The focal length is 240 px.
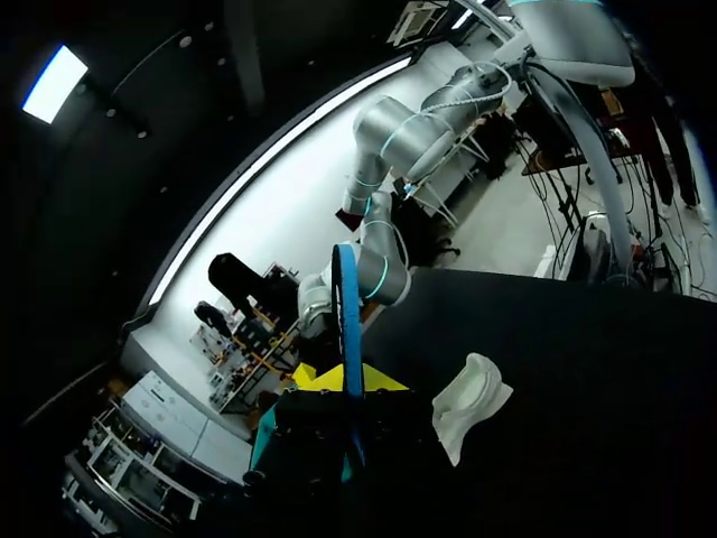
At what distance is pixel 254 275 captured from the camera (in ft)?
7.302

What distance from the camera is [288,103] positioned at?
253.9 cm

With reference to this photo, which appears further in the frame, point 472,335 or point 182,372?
point 182,372

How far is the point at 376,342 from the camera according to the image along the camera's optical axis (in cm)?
90.9

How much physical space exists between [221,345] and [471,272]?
352.2 centimetres

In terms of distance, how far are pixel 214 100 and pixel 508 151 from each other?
4438mm

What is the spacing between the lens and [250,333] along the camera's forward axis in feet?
8.904

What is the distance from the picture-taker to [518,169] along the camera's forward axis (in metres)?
2.487

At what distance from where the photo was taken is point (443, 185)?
11.628 feet

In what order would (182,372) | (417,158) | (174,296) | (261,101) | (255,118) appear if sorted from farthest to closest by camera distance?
(174,296), (182,372), (255,118), (261,101), (417,158)

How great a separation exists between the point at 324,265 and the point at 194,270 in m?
1.959

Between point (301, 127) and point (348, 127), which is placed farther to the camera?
point (348, 127)

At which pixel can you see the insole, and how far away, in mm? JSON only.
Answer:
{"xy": [351, 324], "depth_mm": 92}

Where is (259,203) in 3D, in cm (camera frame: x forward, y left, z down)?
(300.0, 135.2, -99.4)

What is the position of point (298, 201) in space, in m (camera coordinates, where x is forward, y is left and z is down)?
(3.116, 0.805, -1.024)

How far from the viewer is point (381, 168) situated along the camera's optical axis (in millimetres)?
555

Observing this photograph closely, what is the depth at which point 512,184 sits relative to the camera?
239.1 cm

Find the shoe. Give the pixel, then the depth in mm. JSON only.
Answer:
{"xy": [471, 405], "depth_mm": 320}

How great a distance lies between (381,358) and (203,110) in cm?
309.8
